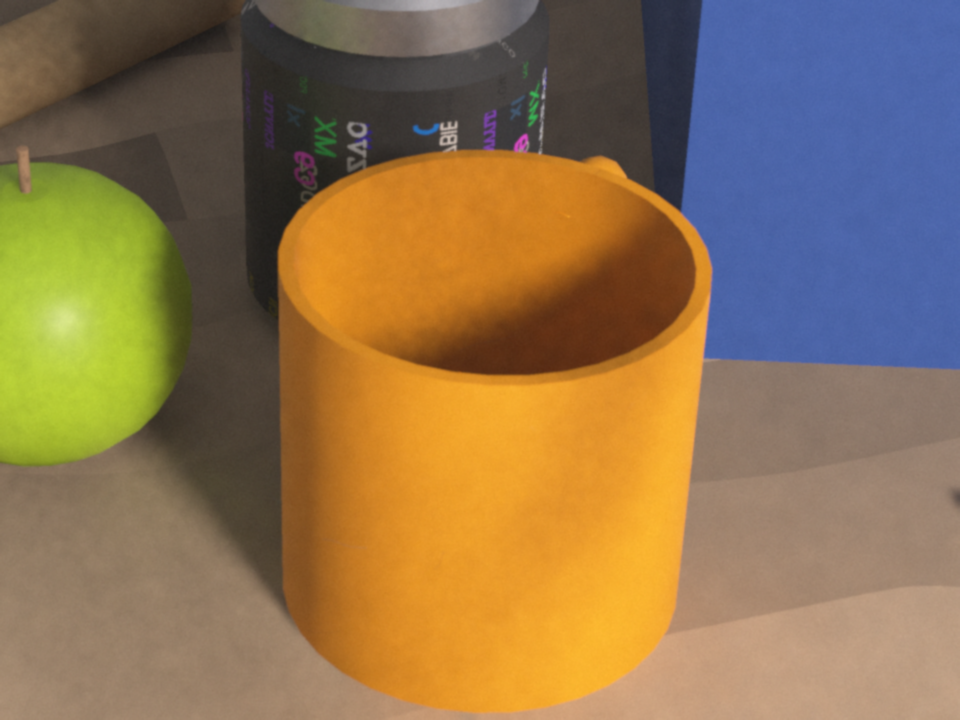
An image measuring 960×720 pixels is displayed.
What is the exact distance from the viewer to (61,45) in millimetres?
641

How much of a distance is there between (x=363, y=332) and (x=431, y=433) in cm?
7.4

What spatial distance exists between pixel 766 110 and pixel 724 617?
0.116 metres

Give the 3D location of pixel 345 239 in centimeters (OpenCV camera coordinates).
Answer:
(-2.7, -2.4, 48.0)

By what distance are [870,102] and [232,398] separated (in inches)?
6.31

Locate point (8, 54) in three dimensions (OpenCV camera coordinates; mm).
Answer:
(-126, -81, 631)

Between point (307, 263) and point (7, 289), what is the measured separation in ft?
0.213

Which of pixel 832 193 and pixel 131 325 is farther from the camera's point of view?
pixel 832 193

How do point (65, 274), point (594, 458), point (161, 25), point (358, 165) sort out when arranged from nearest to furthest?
point (594, 458) < point (65, 274) < point (358, 165) < point (161, 25)

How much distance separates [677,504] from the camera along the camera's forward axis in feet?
1.529

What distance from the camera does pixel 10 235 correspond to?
48.9cm

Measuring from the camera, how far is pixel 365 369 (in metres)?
0.427

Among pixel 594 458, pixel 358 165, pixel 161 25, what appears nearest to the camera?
pixel 594 458

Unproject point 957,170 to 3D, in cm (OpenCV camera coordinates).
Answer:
(10.8, -4.3, 53.6)

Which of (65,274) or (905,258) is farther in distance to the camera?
(905,258)

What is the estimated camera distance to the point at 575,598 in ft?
1.487

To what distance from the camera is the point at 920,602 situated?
498 mm

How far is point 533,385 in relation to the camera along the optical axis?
0.420 m

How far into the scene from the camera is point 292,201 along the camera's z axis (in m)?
0.540

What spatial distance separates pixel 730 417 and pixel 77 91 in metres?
0.219

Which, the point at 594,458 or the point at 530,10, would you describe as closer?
the point at 594,458

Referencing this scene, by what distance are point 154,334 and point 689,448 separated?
11.8cm

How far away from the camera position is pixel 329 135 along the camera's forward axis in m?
0.524
